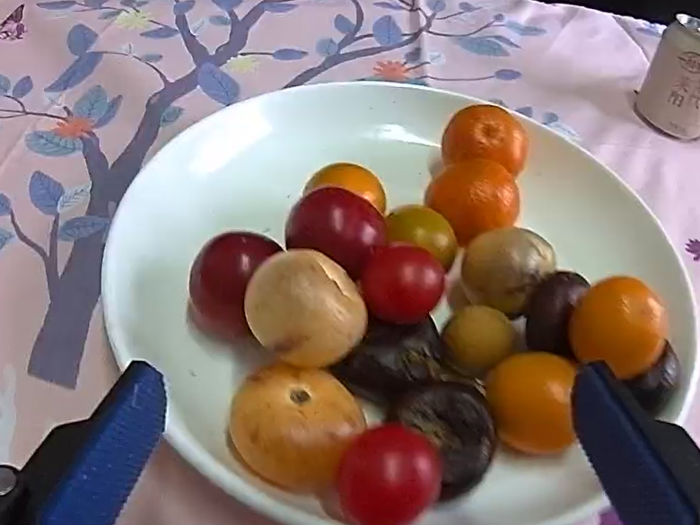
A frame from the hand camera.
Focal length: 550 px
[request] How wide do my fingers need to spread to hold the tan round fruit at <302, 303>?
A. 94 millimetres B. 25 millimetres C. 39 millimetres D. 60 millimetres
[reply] C. 39 millimetres
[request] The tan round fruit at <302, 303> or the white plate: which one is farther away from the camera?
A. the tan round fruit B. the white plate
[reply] B. the white plate
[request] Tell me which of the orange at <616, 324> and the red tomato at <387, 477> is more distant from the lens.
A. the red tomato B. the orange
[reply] B. the orange
